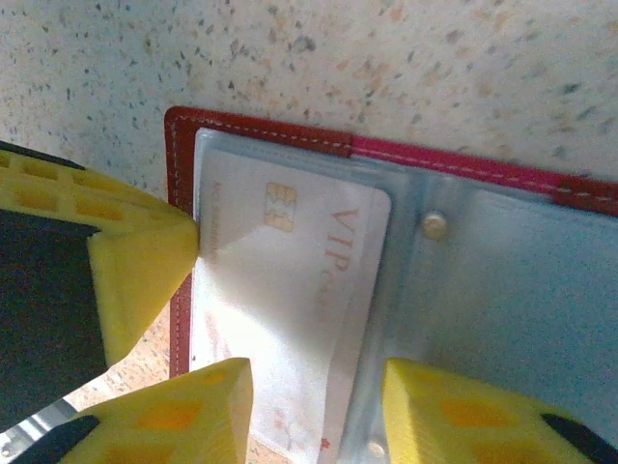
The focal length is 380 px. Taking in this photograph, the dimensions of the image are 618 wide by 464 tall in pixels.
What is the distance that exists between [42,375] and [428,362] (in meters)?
0.086

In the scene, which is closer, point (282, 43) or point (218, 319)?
point (282, 43)

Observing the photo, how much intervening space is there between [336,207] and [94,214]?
0.058 meters

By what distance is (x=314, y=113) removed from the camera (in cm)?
9.3

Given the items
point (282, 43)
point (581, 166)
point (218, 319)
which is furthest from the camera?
point (218, 319)

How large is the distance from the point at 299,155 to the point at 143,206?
0.148 ft

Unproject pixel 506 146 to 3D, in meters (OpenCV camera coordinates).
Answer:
(0.040, -0.018, 0.076)

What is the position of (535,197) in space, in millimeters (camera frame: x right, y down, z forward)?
(45, -8, 75)

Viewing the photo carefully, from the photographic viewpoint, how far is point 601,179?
7.0cm

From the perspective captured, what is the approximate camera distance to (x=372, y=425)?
0.347ft

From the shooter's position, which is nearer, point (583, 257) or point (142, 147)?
point (583, 257)

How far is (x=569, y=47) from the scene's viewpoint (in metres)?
0.066

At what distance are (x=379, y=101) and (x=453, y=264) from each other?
0.130ft

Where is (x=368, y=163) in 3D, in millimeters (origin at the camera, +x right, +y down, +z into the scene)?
(13, -17, 87)

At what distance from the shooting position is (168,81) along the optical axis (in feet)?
0.369

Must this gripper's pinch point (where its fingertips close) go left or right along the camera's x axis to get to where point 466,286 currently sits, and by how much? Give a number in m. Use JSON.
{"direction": "right", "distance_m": 0.033}

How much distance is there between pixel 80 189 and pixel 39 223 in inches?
1.03

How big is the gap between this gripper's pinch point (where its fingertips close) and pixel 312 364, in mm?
16

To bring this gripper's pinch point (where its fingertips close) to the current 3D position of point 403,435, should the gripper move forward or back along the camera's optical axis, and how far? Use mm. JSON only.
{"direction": "back", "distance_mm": 18}

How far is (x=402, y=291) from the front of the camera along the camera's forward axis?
0.089 m

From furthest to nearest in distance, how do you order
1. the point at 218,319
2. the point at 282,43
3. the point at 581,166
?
the point at 218,319 → the point at 282,43 → the point at 581,166

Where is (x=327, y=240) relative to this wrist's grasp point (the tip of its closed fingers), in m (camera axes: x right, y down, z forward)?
(0.003, -0.034, 0.001)

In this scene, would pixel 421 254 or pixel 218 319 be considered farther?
pixel 218 319

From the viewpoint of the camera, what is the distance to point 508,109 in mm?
74

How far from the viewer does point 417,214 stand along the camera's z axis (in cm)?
8.5

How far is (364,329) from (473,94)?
0.060 meters

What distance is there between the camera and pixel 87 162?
14.4 centimetres
